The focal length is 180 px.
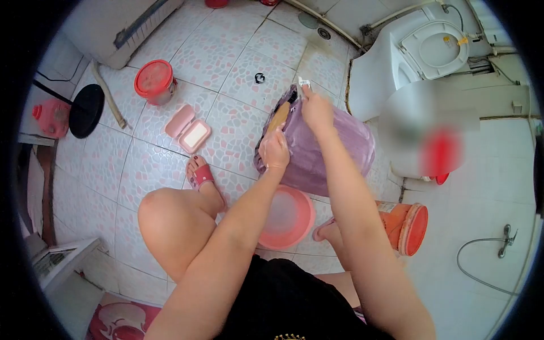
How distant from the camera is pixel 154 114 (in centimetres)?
53.4

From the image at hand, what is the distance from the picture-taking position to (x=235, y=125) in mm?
684

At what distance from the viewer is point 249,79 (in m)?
0.687

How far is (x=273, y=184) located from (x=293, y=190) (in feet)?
1.089

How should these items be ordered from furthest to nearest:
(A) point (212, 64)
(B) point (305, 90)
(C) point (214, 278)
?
1. (A) point (212, 64)
2. (B) point (305, 90)
3. (C) point (214, 278)

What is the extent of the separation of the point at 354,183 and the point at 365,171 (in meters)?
0.301

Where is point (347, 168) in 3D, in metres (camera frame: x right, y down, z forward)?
(0.118, -0.011, 0.295)

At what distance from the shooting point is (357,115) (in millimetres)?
943

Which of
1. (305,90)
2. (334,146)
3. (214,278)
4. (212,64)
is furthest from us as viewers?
(212,64)

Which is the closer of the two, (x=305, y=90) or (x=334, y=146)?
(x=334, y=146)

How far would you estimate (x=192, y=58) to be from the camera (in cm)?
56.8

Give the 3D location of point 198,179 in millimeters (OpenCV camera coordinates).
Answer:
(-299, 16, 585)

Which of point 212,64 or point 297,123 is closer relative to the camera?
point 297,123

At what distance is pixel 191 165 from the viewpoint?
59.5cm

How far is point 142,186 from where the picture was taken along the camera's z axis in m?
0.527

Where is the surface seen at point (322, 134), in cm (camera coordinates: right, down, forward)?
(8.2, -7.9, 32.9)

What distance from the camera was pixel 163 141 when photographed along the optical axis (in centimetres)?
56.0

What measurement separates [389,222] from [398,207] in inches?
3.85

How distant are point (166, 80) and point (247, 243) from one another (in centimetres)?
58.9

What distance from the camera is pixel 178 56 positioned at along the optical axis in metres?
0.534

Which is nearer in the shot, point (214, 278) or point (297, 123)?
point (214, 278)

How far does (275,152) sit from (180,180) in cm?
41.7

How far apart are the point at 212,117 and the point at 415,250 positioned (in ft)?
4.197
